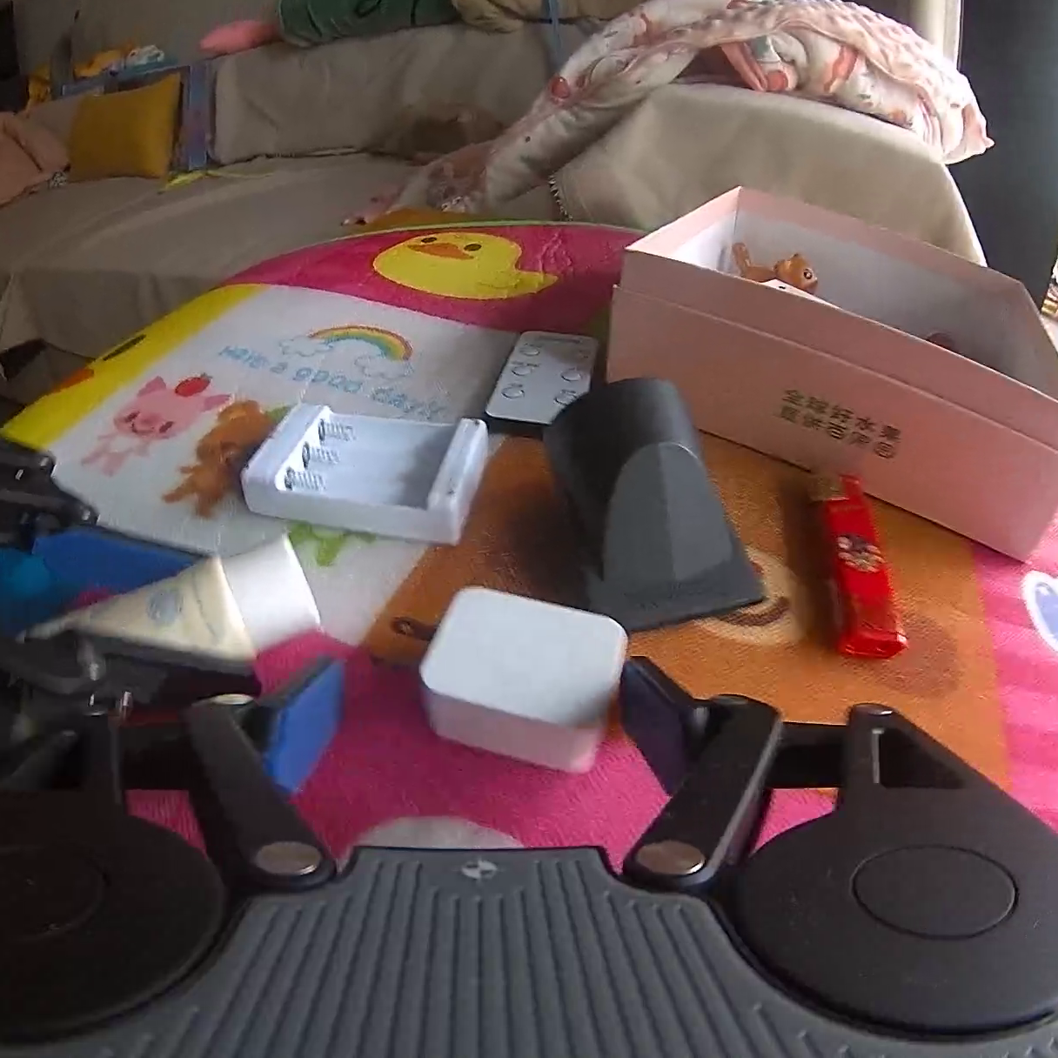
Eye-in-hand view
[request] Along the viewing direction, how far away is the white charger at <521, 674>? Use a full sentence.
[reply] The white charger at <521, 674> appears at a camera distance of 0.131 m.
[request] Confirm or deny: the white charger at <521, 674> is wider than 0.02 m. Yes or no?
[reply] yes
